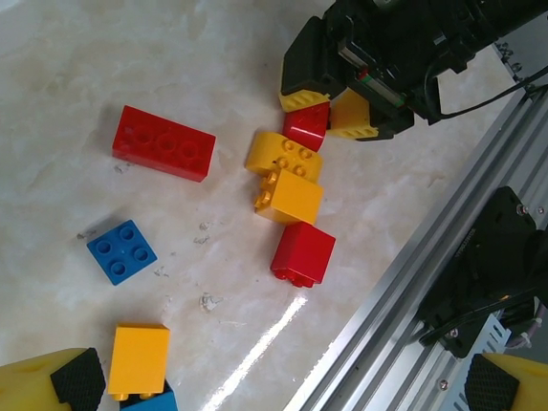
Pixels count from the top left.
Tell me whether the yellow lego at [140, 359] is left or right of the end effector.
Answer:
Left.
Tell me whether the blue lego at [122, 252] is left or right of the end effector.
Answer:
Left.
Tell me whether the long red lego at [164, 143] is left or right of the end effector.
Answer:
Left.
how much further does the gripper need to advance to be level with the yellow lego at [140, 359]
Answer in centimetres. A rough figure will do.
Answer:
10 cm.
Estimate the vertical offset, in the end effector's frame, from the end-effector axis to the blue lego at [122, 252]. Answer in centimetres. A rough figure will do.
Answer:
Down: 4 cm.
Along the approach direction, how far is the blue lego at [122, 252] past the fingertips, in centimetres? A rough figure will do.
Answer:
14 cm.
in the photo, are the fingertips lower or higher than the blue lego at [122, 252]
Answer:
Lower.
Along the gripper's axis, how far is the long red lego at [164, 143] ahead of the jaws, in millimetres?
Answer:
187 mm.
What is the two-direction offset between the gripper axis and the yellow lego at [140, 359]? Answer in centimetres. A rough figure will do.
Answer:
Left: 9 cm, then down: 10 cm.
